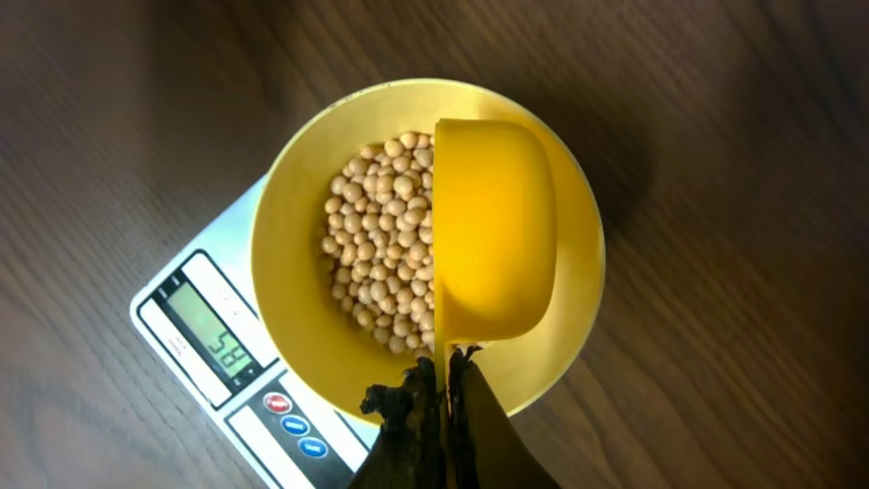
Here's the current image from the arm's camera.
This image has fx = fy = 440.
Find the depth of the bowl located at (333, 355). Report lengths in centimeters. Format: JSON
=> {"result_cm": 16.8}
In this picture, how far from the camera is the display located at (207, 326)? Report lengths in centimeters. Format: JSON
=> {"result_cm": 22.1}
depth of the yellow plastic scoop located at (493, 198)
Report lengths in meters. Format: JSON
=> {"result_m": 0.100}
